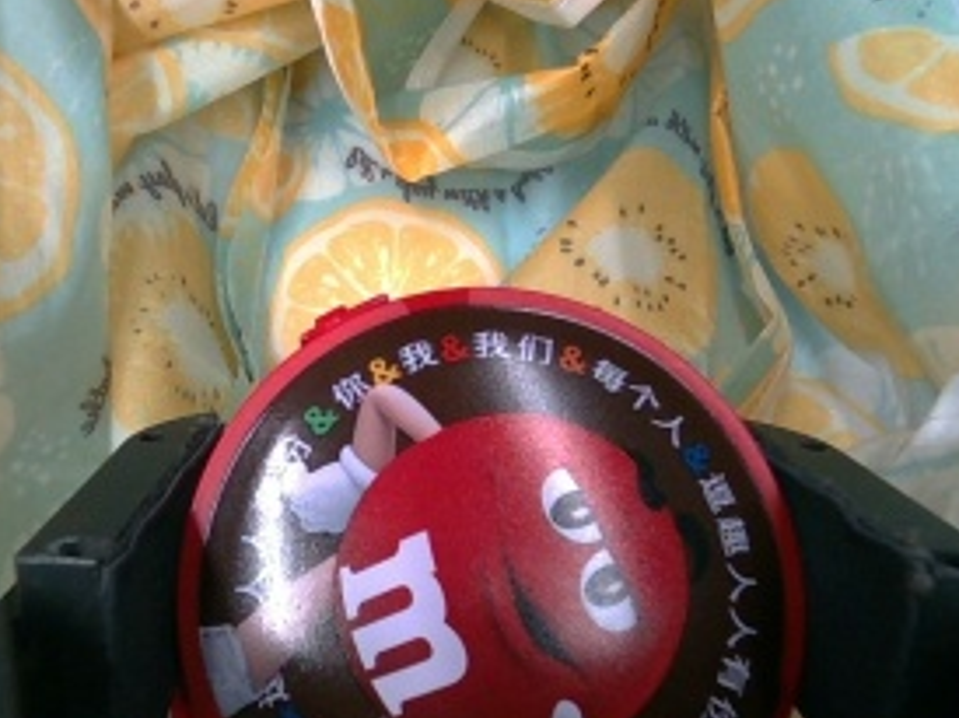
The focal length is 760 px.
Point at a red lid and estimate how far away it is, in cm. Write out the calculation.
Position in the image: (491, 590)
Endpoints: (187, 556), (796, 556)
Apparent span = 796 - 187 = 609 px
Actual span ≈ 6.0 cm
Depth = focal length * actual span / apparent span = 760 * 6.0 / 609 = 7.5 cm
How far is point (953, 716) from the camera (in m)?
0.066
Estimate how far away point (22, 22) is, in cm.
11.8
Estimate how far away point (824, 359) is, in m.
0.126
